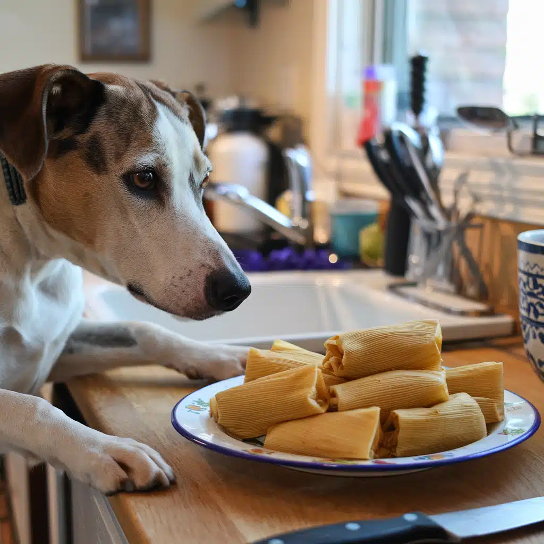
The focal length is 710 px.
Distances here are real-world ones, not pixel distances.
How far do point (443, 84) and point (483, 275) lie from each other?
79cm

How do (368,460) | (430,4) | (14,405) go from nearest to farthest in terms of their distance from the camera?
(368,460), (14,405), (430,4)

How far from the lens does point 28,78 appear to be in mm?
889

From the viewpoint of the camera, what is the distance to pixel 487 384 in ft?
2.49

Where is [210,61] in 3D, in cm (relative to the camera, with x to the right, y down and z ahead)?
(-29, -99, 335)

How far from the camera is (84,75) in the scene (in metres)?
0.93

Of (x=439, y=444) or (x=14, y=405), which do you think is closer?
(x=439, y=444)

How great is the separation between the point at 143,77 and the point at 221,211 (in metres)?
1.28

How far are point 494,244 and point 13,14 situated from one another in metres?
2.55

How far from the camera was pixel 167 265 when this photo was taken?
0.92m

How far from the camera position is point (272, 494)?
0.67 meters

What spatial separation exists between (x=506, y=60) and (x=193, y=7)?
197cm

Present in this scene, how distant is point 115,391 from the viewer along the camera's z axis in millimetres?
965

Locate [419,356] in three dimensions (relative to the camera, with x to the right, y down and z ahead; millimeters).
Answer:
(152, 87, 732)

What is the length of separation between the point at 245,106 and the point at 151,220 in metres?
1.82

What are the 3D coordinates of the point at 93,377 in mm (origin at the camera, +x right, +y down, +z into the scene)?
(-263, 155, 1047)

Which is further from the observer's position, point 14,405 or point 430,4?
point 430,4

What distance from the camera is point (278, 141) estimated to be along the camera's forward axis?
8.54 ft

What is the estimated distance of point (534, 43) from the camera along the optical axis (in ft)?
5.28

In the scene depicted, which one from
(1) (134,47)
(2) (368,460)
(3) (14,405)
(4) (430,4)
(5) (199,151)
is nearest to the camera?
(2) (368,460)

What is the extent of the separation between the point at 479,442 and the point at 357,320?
83 centimetres

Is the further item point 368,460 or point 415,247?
point 415,247

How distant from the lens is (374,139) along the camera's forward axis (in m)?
1.58
